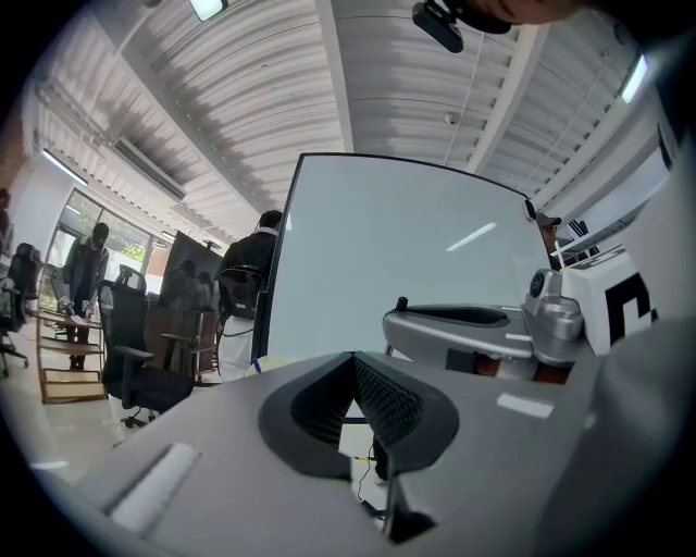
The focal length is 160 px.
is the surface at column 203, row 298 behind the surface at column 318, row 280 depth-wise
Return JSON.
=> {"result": true}
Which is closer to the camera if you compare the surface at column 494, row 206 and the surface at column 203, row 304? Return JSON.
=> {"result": "surface at column 494, row 206"}
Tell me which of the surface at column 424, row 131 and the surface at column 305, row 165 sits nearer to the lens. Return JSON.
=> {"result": "surface at column 305, row 165"}
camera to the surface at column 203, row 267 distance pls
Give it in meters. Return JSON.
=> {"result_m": 1.37}
